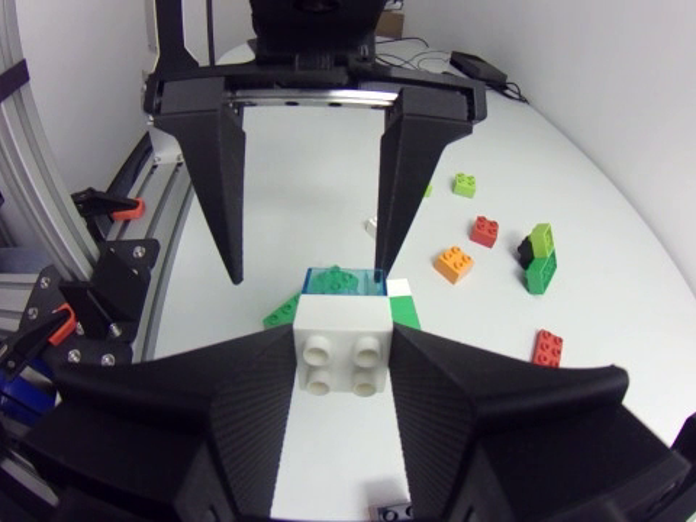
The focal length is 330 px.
Query: What is the distance between the blue brick located at 347,283 and the white brick located at 347,360, measured point to point?
(A) 3.0 cm
(B) 4.9 cm
Result: (A) 3.0 cm
Query: What is the distance between the surface at 293,435 and the surface at 116,341, measured point to point?
(A) 9.6 cm
(B) 16.5 cm
Result: (B) 16.5 cm
Query: What is the distance between the surface at 216,237 and the surface at 205,331, measured point to point?
(A) 34.4 cm
(B) 18.8 cm
(C) 62.7 cm
(D) 114.6 cm
Result: (B) 18.8 cm
Query: What is the distance between the surface at 89,289 and the surface at 218,221, measured point to point?
(A) 34.1 cm
(B) 16.0 cm
(C) 7.5 cm
Result: (B) 16.0 cm
Query: Depth estimate for the white brick located at 347,360, please.
(A) 6.5 cm
(B) 4.0 cm
(C) 16.8 cm
(D) 10.4 cm
Result: (D) 10.4 cm
